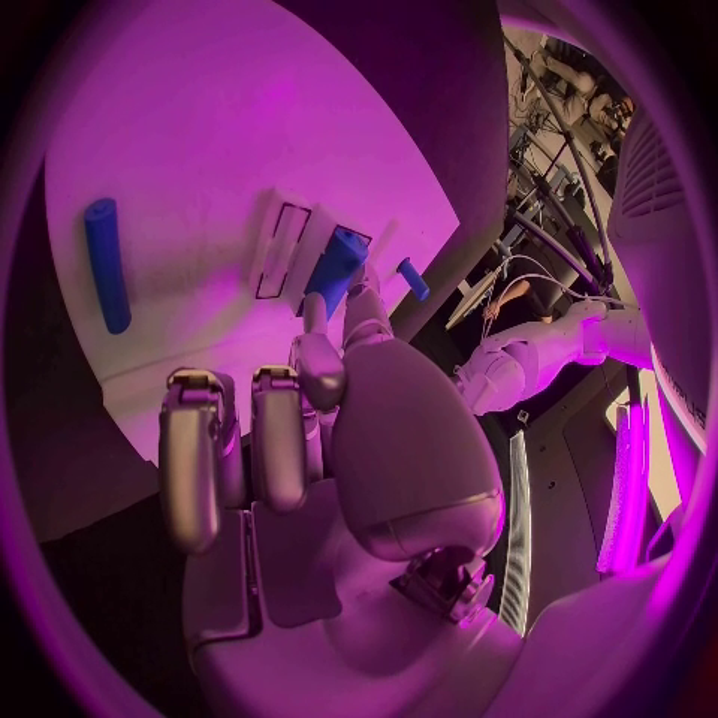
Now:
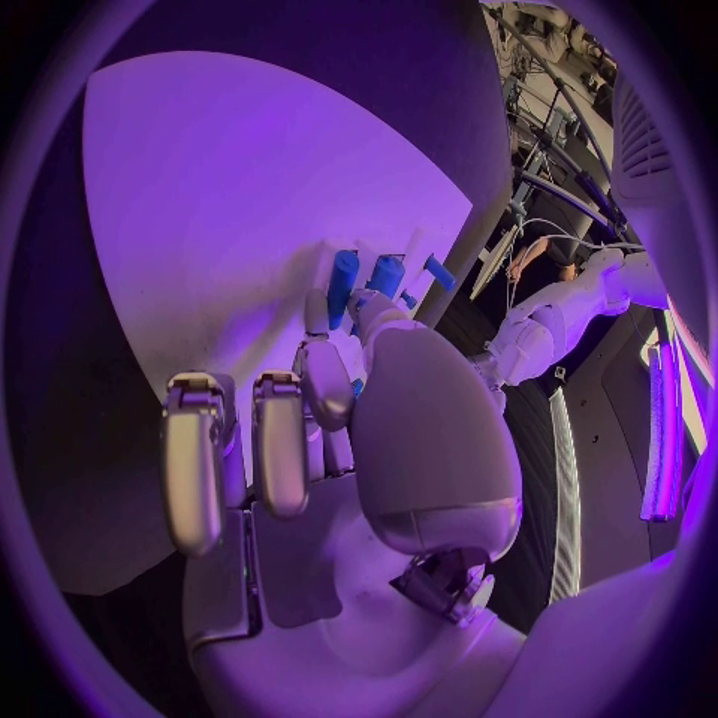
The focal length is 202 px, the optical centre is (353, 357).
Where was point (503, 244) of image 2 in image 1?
[484, 283]
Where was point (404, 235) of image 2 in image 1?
[379, 223]
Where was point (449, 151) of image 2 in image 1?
[441, 150]
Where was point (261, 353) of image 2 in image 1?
[194, 305]
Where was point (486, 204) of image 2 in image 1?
[474, 229]
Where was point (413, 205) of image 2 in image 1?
[393, 192]
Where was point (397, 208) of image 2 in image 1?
[373, 187]
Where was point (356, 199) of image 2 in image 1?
[325, 157]
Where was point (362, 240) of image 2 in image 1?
[327, 208]
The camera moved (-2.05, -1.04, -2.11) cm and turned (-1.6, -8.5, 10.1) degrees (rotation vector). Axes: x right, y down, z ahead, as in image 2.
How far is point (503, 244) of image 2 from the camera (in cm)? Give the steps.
In image 1: (484, 283)
Lens distortion: too large to triangulate
Depth by eye ≈ 119.8 cm
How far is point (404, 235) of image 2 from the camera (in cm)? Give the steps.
In image 1: (379, 223)
Lens distortion: too large to triangulate
Depth by eye ≈ 17.8 cm
